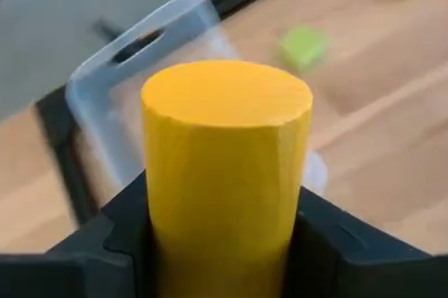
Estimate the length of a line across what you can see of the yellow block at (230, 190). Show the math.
Physical span ~ 2.8 cm
Opposite edges: (148, 190), (298, 190)
Span in the image = 298 - 148 = 150 px
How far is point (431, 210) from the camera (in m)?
0.281
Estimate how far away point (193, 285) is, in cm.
7.1
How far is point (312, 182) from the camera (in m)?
0.311
